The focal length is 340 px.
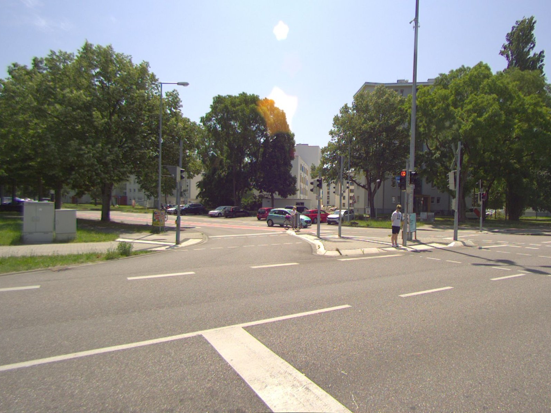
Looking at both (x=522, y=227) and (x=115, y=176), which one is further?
(x=522, y=227)

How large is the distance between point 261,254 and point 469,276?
5857 millimetres

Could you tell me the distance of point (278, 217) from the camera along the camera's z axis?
2776 centimetres

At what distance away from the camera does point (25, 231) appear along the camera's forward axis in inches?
574

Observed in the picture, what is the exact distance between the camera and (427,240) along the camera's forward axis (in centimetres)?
1519

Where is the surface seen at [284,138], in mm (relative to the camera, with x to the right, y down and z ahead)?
(1721, -12270, 63955)

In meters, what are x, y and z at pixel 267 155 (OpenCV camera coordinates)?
(-1.43, -8.89, 61.17)

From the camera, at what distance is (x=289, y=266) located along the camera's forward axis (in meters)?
8.65

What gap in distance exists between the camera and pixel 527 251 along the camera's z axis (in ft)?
38.9

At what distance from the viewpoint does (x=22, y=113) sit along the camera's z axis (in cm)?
2141

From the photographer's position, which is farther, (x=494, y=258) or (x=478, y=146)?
(x=478, y=146)

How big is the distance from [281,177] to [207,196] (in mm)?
20466

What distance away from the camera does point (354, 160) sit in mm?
45272

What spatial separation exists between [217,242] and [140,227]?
7556 mm

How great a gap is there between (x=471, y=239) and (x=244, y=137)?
4695cm

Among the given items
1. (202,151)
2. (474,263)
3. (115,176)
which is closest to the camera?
(474,263)

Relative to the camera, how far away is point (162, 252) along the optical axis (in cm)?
1126

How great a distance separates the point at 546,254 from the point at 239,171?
55444mm

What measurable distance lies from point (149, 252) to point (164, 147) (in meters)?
15.9

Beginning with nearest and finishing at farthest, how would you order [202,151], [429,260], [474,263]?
[474,263] < [429,260] < [202,151]

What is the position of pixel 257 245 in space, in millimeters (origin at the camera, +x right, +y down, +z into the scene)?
(-703, 1485, 13456)

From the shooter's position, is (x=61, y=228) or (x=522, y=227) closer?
(x=61, y=228)

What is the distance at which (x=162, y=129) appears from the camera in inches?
943
